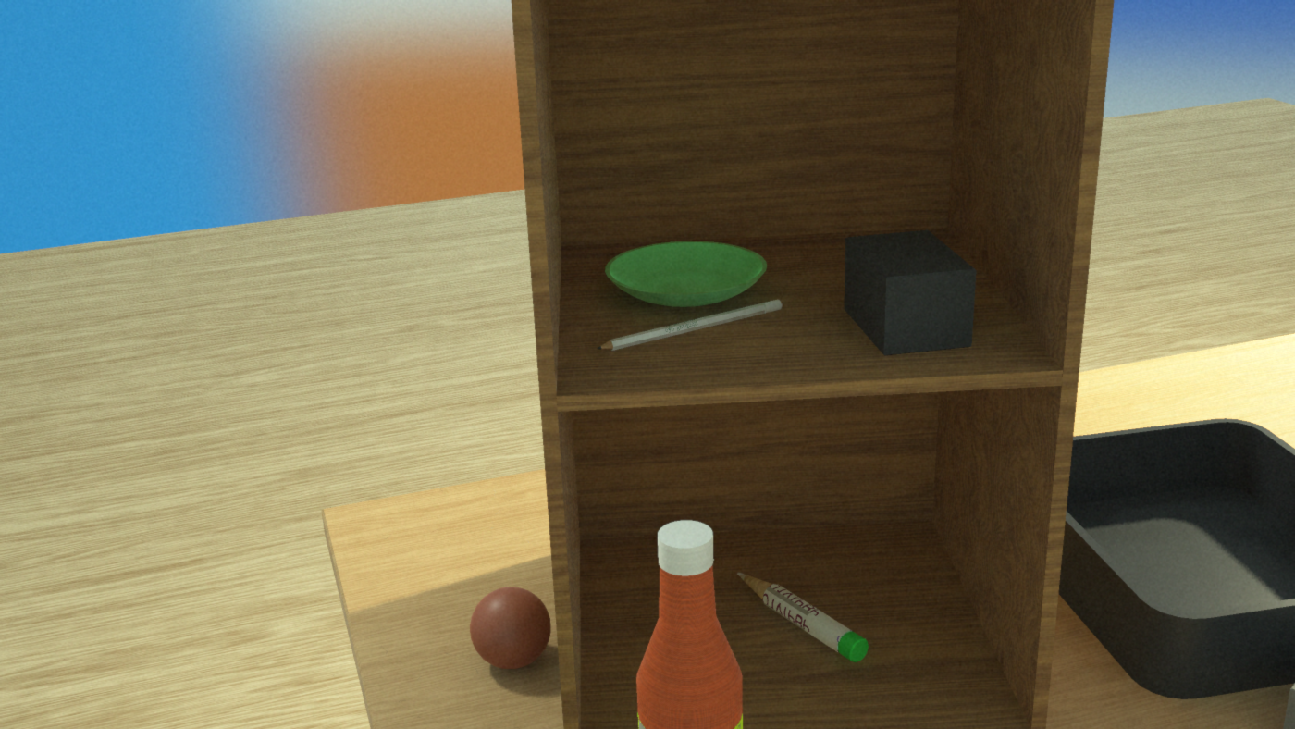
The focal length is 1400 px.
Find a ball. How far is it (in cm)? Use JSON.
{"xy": [510, 627], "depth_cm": 100.7}
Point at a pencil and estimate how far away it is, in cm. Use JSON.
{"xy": [691, 326], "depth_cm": 91.0}
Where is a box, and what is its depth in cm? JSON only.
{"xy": [909, 292], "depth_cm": 85.1}
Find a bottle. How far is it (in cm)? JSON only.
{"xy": [688, 642], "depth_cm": 76.3}
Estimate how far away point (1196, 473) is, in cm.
124.3
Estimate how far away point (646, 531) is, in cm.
119.0
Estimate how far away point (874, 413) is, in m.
1.16
